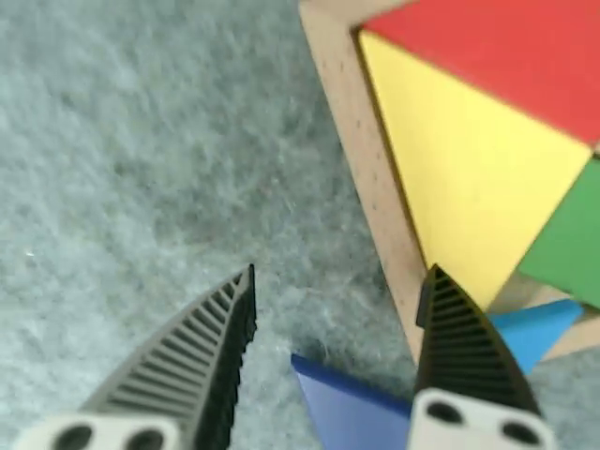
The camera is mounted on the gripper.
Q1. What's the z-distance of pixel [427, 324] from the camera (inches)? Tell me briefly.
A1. The range from the camera to pixel [427, 324] is 3.8 inches.

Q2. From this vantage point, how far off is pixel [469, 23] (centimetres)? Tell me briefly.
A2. From the viewpoint of this photo, pixel [469, 23] is 9.6 centimetres away.

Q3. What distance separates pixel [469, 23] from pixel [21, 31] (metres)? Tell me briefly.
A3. The 3D distance between pixel [469, 23] and pixel [21, 31] comes to 0.109 metres.

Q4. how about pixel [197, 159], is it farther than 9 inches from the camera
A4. No.

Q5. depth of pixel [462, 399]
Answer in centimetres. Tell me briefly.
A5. The range from the camera to pixel [462, 399] is 7.5 centimetres.

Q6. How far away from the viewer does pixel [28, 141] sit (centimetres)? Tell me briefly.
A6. The estimated depth of pixel [28, 141] from the camera is 11.8 centimetres.

